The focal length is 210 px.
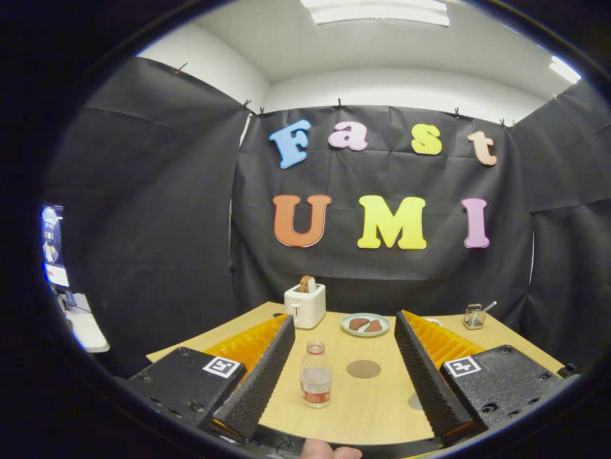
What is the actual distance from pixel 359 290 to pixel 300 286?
31.6cm

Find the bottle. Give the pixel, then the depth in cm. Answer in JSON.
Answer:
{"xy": [317, 375], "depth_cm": 27.3}

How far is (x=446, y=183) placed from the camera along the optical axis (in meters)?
0.934

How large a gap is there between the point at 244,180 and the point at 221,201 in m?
0.199

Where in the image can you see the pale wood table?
[371, 408]

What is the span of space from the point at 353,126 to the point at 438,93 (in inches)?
35.82

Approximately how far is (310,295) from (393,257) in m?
0.468

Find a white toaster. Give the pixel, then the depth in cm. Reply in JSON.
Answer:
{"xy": [304, 304], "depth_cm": 73.8}

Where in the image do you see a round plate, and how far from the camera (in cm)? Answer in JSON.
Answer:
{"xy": [365, 325], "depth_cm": 72.8}

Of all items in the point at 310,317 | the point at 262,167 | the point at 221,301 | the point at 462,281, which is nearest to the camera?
the point at 310,317

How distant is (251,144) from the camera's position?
1.267 m

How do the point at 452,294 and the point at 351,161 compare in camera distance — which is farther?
the point at 351,161

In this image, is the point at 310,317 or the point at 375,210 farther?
the point at 375,210

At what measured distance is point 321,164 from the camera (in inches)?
45.24

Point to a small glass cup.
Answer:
(475, 315)

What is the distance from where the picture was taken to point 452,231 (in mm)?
879

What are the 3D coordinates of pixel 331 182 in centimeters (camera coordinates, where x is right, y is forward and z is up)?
(13.7, 110.9, 29.4)

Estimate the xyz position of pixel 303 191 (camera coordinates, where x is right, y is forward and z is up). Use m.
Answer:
(-0.017, 1.144, 0.240)

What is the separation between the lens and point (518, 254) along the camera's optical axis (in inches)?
28.02

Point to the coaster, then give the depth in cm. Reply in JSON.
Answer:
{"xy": [364, 368], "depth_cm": 45.0}

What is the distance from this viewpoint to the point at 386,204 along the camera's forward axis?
100.5cm

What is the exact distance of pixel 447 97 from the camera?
1045 mm

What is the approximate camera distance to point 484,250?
0.808m
